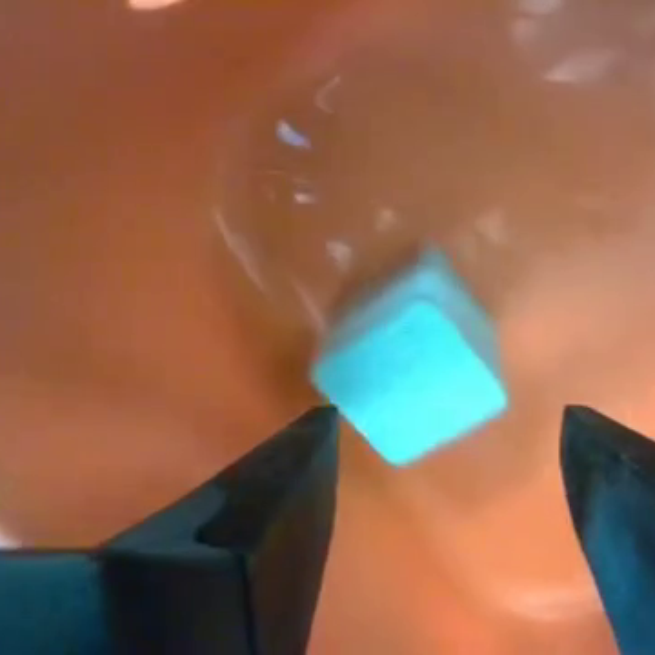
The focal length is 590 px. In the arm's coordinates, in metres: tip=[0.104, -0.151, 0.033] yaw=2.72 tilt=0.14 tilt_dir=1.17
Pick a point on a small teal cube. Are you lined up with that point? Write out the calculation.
Small teal cube: at (412, 375)
Spot straight below the gripper: (450, 390)
Error right in the image ≈ -0.008 m
Error up in the image ≈ 0.004 m
Image right, in the arm's axes = (cos(yaw), sin(yaw)) = (cos(2.72), sin(2.72)) = (-0.912, 0.409)
Image up, in the arm's axes = (-sin(yaw), cos(yaw)) = (-0.409, -0.912)
Move = error right · image right + error up · image up = -0.008 · (-0.912, 0.409) + 0.004 · (-0.409, -0.912) = (0.006, -0.007) m
New position = tip + move = (0.104, -0.151) + (0.006, -0.007) = (0.110, -0.158) m
Length of the move = √(0.006² + (-0.007)²) = 0.009 m
Lined up (within 0.02 m)? 0.009 < 0.02, so yes
